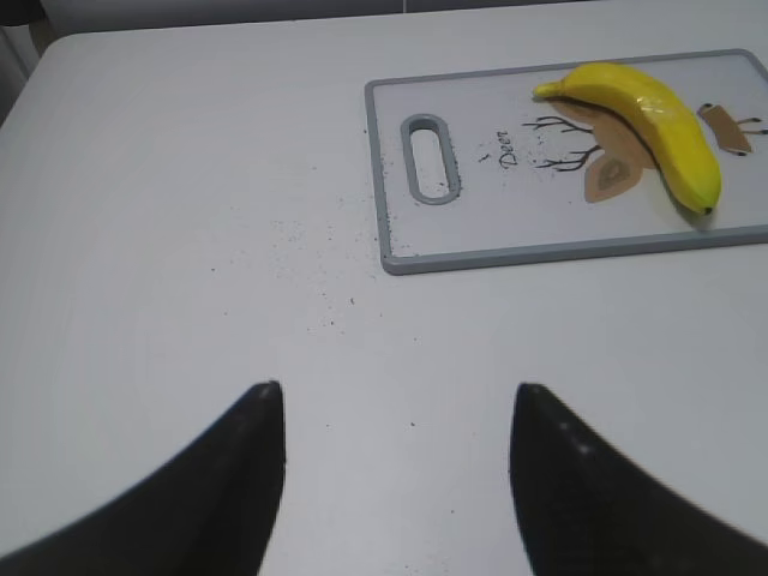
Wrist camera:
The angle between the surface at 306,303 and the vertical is 90 deg.
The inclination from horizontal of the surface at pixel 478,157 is 0 deg.
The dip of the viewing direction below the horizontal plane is 53 deg.
